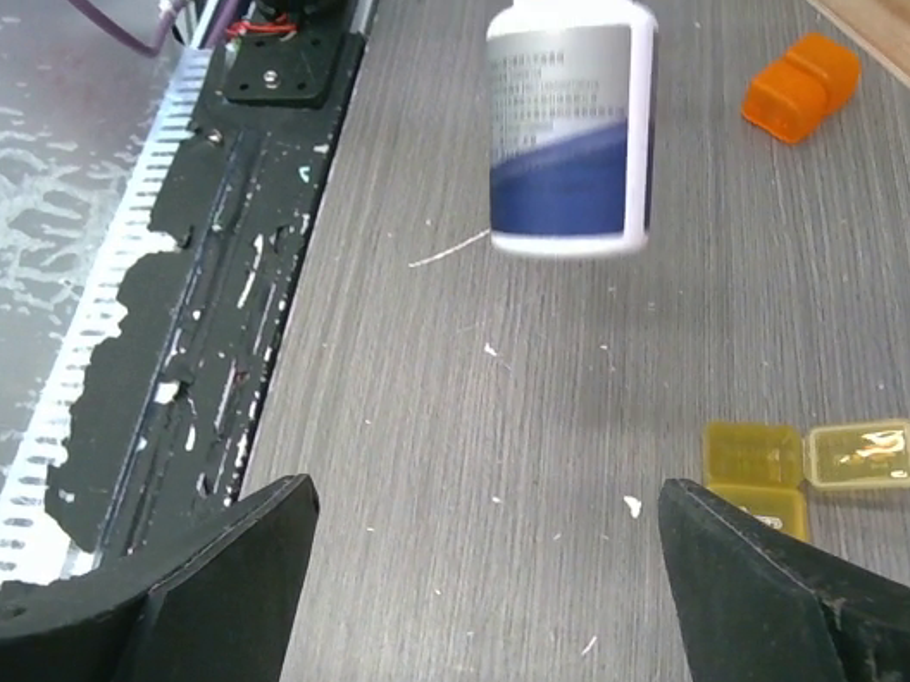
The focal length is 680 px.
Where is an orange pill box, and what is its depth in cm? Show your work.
Pixel: (810, 81)
Endpoints: (758, 126), (849, 49)
Apparent size = sqrt((849 - 758)^2 + (126 - 49)^2) = 119 px
Physical size ≈ 6.2 cm
Depth = focal length * physical size / apparent size = 680 * 6.2 / 119 = 35.4 cm
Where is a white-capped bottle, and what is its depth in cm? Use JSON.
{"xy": [569, 52], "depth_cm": 17.8}
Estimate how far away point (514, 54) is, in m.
0.183
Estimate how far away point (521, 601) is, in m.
0.298
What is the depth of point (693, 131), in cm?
39.0
